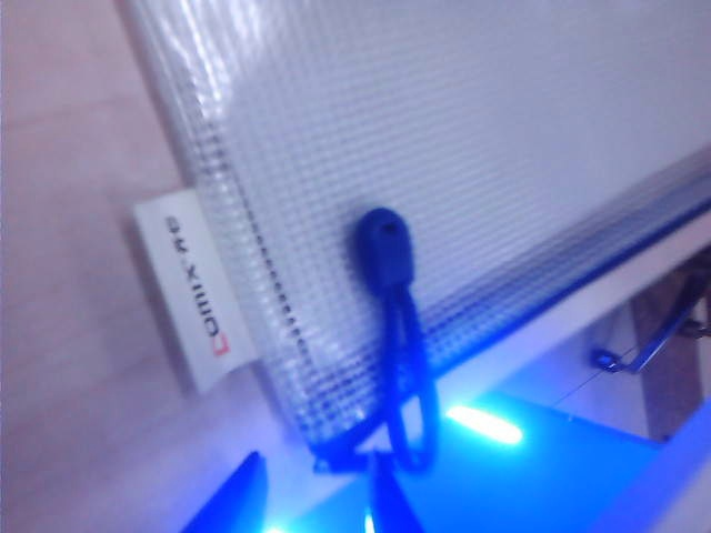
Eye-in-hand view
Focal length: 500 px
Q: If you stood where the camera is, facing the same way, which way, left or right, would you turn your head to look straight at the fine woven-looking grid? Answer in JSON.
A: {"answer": "right"}
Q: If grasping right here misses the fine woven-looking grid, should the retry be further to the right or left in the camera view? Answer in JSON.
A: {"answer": "right"}
